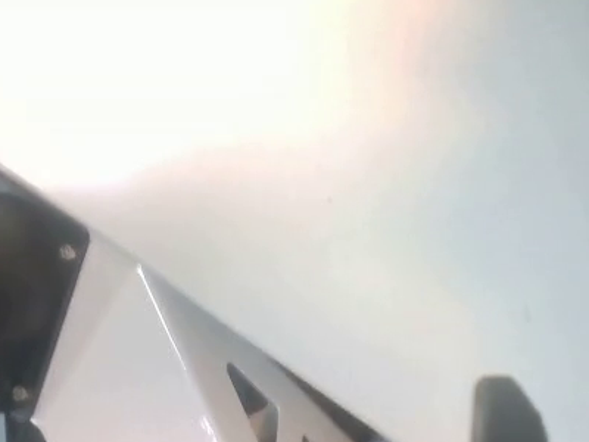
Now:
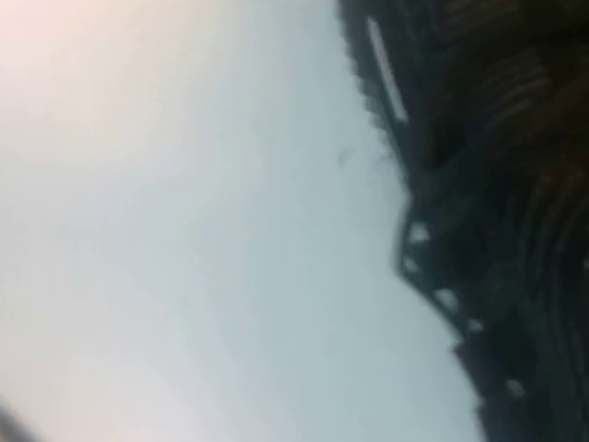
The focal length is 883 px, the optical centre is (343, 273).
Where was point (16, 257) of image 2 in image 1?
[369, 313]
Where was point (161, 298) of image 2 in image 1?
[498, 321]
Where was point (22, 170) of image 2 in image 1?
[357, 240]
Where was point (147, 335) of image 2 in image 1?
[494, 357]
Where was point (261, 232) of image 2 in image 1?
[575, 240]
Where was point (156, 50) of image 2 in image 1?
[443, 107]
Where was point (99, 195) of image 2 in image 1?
[423, 244]
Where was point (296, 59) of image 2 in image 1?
[570, 75]
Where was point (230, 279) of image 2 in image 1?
[556, 290]
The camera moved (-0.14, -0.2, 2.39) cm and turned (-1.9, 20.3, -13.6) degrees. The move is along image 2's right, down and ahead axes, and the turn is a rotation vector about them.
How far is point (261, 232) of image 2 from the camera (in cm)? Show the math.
Same point in image 1: (575, 240)
Lens distortion: small
Corrected for the turn = (575, 240) rotated by (1.9, -20.3, 13.6) degrees = (264, 229)
Parallax in x = 264 − 261 = 3 px, too small to triangulate
Depth ≈ 24.7 cm
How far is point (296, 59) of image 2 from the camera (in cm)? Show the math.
Same point in image 1: (570, 75)
Lens distortion: small
Corrected for the turn = (570, 75) rotated by (1.9, -20.3, 13.6) degrees = (298, 72)
Parallax in y = 72 − 59 = 13 px
Pixels from centre = 72 − 273 = -201 px
Depth = (focal length × move down − pixels from centre × move ahead) / parallax = (883 × (-0.2) − (-201) × 2.39) / 13 = (-176.6 − (-480.39)) / 13 = 303.79 / 13 = 23.4 cm
